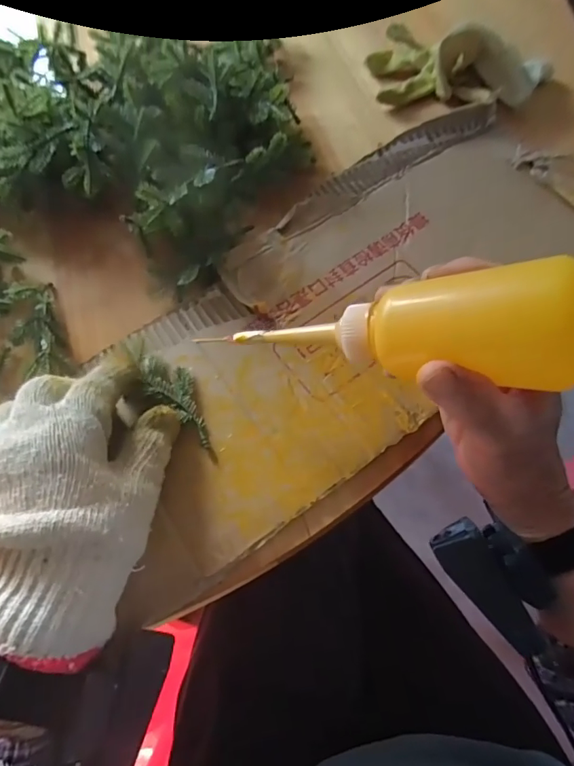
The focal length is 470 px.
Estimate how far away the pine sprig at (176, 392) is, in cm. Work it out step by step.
Endpoints: (126, 341), (216, 461)
True size ~ 9.7 cm
Size in pixels = sqrt((216 - 126)**2 + (461 - 341)**2) = 150 px
Distance from the camera = focal length * true size / size in pixels = 470 * 9.7 / 150 = 30.4 cm
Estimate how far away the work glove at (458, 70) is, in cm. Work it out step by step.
Endpoints: (365, 64), (551, 64)
True size ~ 16.4 cm
Size in pixels = 551 - 365 = 186 px
Distance from the camera = focal length * true size / size in pixels = 470 * 16.4 / 186 = 41.4 cm
